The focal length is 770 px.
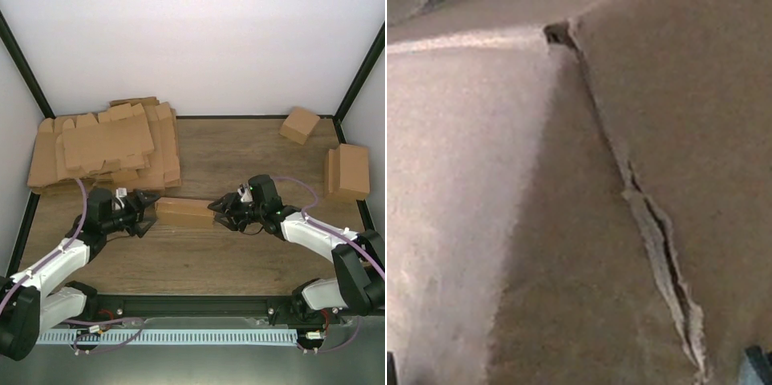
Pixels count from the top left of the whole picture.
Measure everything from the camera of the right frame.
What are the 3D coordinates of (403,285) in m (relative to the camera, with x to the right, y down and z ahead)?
(-0.024, 0.012, 0.105)

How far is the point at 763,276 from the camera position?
0.10m

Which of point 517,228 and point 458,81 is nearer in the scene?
point 517,228

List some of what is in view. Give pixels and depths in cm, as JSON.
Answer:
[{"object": "box", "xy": [717, 158], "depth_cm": 9.1}]

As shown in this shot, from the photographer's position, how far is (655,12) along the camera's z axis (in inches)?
3.34

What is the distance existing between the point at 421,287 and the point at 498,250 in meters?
0.02

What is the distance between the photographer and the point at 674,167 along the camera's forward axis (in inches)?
3.46

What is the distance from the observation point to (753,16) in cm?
9.2

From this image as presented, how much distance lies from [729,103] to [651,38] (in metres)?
0.01

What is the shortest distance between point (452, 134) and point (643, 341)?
3.7cm

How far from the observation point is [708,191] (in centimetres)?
9.1

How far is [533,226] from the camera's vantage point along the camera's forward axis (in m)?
0.08

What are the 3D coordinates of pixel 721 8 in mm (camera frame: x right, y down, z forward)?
(17, -22, 89)

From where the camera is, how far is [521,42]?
90 millimetres

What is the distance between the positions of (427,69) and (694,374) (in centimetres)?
5.9

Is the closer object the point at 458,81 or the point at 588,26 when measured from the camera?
the point at 588,26

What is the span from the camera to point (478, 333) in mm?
85
